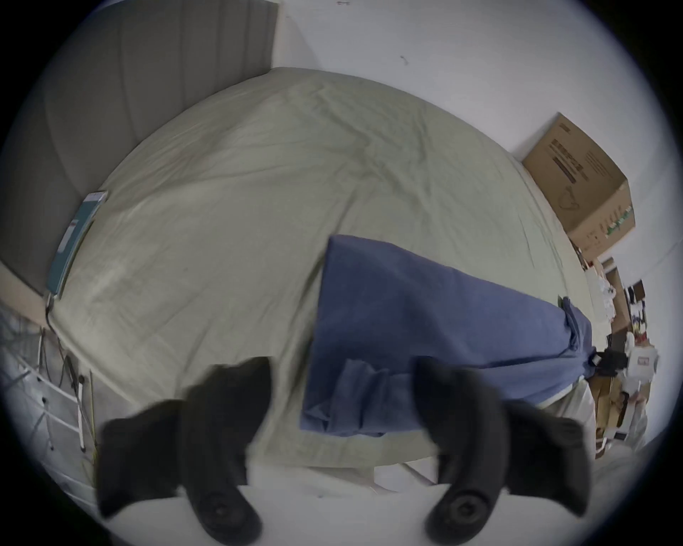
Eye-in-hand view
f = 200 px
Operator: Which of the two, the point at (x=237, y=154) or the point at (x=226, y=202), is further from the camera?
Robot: The point at (x=237, y=154) is deeper.
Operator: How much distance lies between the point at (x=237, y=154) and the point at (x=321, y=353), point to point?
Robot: Approximately 25.0 cm.
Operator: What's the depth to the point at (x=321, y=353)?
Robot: Approximately 13.5 cm.
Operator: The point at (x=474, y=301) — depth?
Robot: I'd say 18.4 cm.
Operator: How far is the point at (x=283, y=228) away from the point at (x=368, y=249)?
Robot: roughly 7.9 cm
